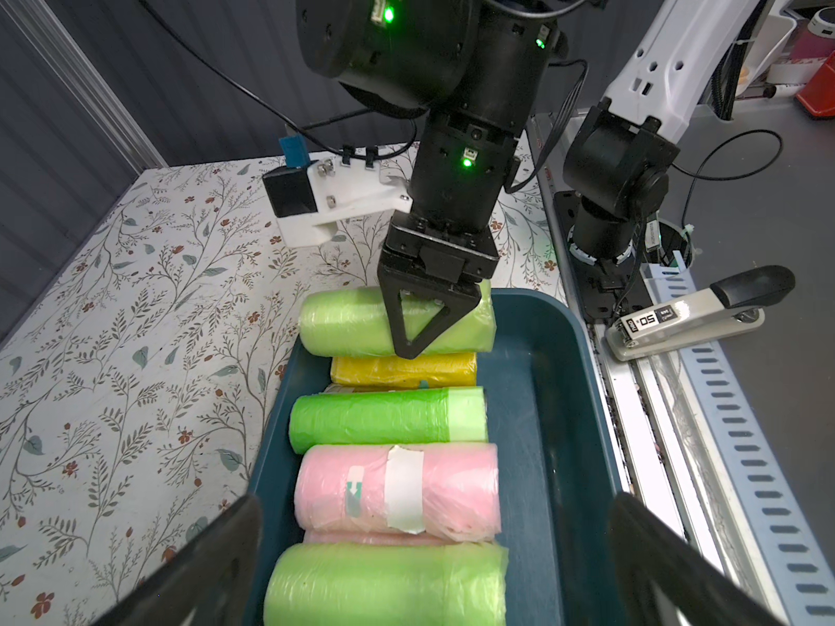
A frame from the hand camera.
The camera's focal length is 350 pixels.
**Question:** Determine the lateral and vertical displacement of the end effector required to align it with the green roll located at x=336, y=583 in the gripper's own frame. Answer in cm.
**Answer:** left by 5.4, down by 12.8

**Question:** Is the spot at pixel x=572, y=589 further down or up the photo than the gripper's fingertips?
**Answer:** Down

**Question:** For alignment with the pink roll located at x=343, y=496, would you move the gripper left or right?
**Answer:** left

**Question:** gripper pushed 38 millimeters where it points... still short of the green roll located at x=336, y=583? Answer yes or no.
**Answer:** Yes

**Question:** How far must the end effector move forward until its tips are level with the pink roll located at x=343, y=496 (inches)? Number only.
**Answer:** 3.3

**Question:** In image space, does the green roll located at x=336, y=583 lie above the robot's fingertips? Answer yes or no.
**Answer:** No

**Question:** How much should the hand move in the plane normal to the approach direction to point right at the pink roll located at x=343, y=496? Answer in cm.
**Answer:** left by 5.5, down by 10.8

